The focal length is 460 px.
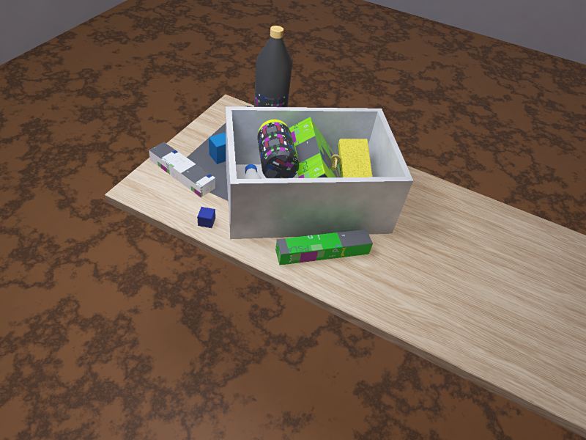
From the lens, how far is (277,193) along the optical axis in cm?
93.7

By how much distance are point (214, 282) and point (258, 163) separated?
973 mm

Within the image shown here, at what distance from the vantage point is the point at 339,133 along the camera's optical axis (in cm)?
115.8

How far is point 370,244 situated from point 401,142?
200.5cm

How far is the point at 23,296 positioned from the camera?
1.894 meters

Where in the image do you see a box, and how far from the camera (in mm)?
(323, 246), 989 mm

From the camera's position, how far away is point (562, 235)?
3.757 feet

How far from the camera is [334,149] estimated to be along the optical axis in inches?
47.05

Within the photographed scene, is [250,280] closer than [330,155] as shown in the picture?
No

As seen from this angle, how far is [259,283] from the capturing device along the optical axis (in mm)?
2058

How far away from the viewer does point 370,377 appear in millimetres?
1815

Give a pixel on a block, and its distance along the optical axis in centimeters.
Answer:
[206, 217], 101.9 centimeters

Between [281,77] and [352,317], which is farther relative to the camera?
[281,77]

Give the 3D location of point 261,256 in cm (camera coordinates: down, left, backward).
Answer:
(7.9, 6.9, -100.3)

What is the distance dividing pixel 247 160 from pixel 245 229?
0.816ft

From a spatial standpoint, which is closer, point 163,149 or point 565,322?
point 565,322

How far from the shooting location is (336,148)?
47.02 inches

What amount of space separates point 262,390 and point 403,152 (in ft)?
5.589

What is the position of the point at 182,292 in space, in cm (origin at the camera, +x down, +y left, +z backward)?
(31.1, 47.9, -198.6)
